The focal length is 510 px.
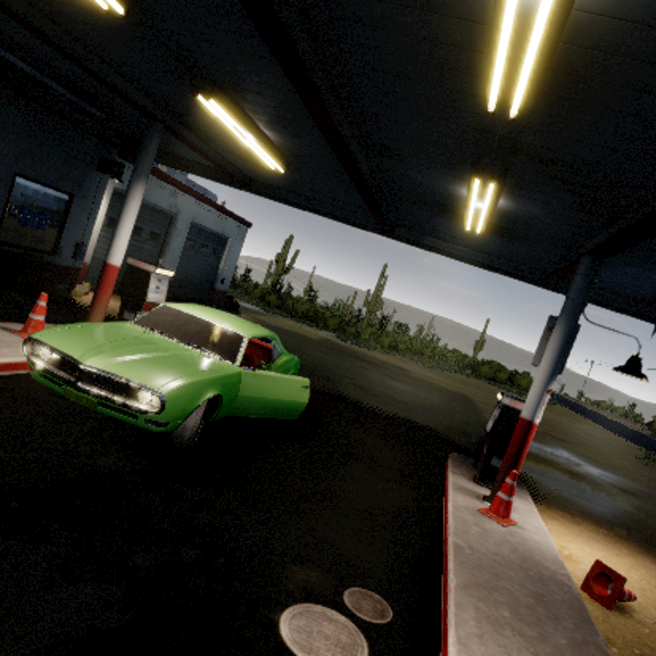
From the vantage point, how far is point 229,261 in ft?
77.6

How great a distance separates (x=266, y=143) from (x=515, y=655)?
7292 mm

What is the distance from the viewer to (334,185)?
967 centimetres

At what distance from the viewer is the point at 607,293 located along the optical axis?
414 inches

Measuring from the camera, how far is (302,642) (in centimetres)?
350

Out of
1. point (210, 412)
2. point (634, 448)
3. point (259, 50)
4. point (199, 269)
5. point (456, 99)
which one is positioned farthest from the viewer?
point (634, 448)

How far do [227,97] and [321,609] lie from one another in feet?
19.6

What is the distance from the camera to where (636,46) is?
2963 mm

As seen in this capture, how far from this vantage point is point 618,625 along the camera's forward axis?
17.4ft

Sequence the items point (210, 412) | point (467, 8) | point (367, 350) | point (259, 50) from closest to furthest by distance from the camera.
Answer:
point (467, 8) < point (259, 50) < point (210, 412) < point (367, 350)

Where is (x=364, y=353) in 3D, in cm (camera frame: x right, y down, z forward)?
(229, 159, 3127)

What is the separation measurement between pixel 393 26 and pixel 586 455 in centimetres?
1813

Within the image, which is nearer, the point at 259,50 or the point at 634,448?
the point at 259,50

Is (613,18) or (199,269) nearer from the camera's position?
(613,18)

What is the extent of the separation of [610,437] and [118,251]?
97.2 feet

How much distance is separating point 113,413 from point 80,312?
299 inches

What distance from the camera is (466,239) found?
33.6 ft

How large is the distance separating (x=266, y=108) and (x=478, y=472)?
648cm

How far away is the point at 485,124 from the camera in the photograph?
473cm

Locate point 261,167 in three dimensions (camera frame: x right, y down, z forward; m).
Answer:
(-1.35, -3.28, 10.52)

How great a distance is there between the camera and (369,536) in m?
5.50

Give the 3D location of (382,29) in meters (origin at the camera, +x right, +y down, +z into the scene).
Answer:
(0.40, -2.20, 3.78)

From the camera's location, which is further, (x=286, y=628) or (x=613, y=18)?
(x=286, y=628)
